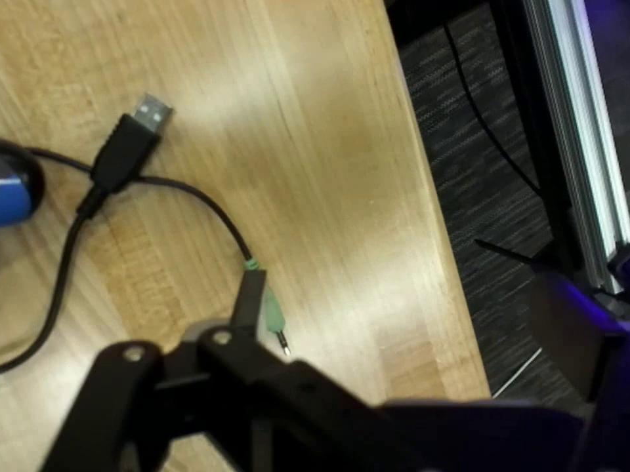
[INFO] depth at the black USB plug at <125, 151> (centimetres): 18.8
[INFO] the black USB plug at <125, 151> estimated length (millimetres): 56
